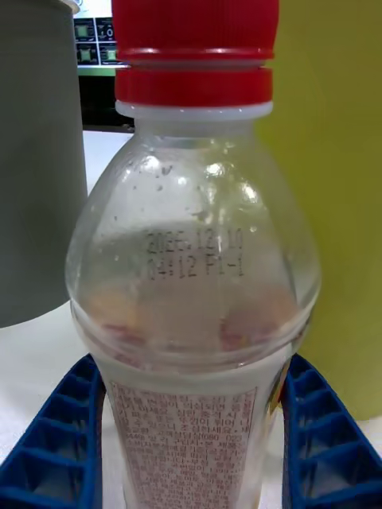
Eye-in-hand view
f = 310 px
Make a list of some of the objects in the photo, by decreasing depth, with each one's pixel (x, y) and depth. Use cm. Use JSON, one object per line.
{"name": "computer monitor", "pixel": [95, 43], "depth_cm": 320.0}
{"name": "gray cylindrical container", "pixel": [43, 177], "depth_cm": 22.6}
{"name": "yellow-green cylinder", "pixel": [324, 129], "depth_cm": 10.4}

